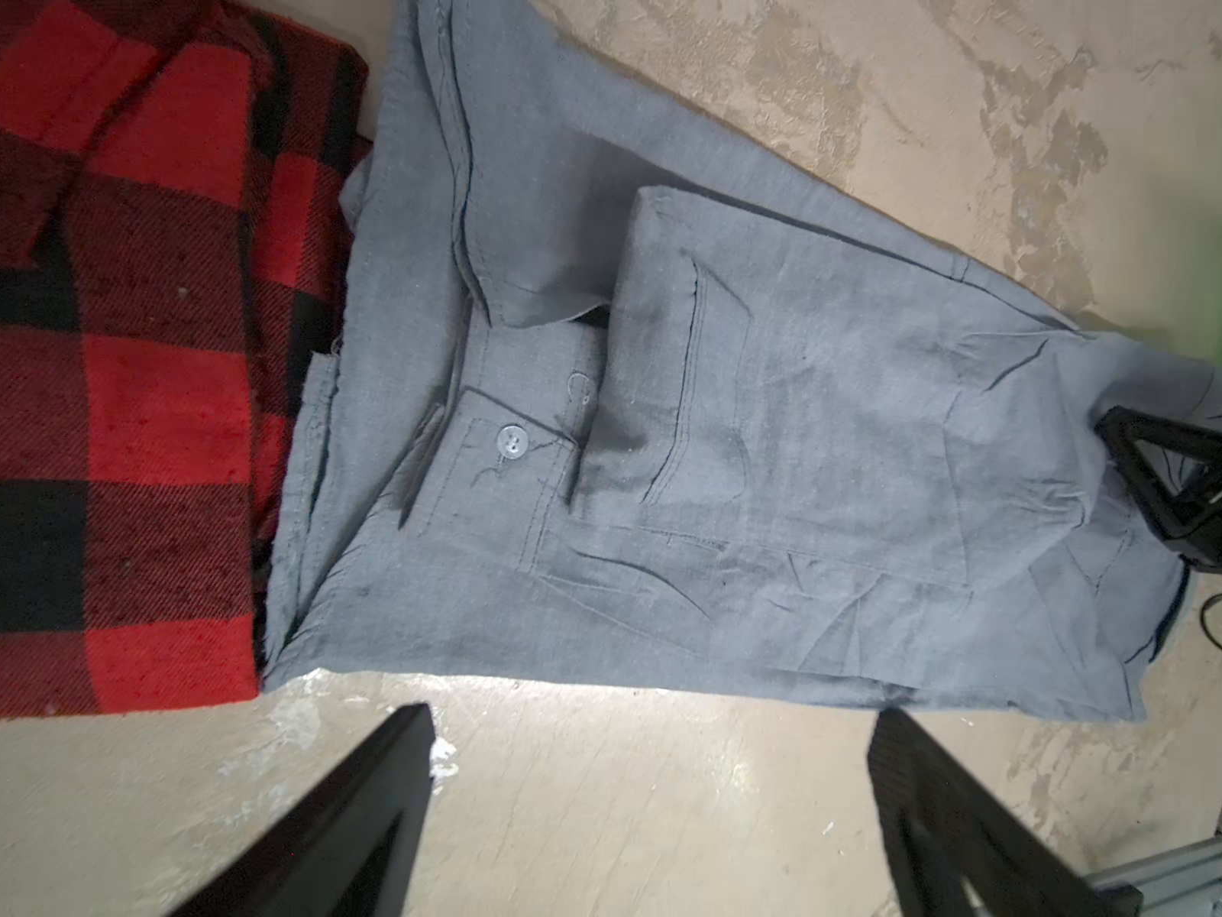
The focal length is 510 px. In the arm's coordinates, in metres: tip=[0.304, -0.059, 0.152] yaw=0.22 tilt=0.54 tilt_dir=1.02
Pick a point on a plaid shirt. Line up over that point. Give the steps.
Plaid shirt: pixel (152, 138)
Spot straight below the gripper: (529, 555)
Gap right in the image ≈ -0.096 m
Gap up in the image ≈ 0.120 m
Image right, in the arm's axes = (cos(yaw), sin(yaw)) = (cos(0.22), sin(0.22)) = (0.976, 0.218)
Image up, in the arm's axes = (-sin(yaw), cos(yaw)) = (-0.218, 0.976)
Move = gap right × image right + gap up × image up = -0.096 × (0.976, 0.218) + 0.120 × (-0.218, 0.976) = (-0.120, 0.096) m
Goal = tip + move = (0.304, -0.059) + (-0.120, 0.096) = (0.184, 0.037) m
Length of the move = √((-0.120)² + 0.096²) = 0.154 m
Lined up to begin with (within 0.02 m)? 0.154 ≥ 0.02, so no
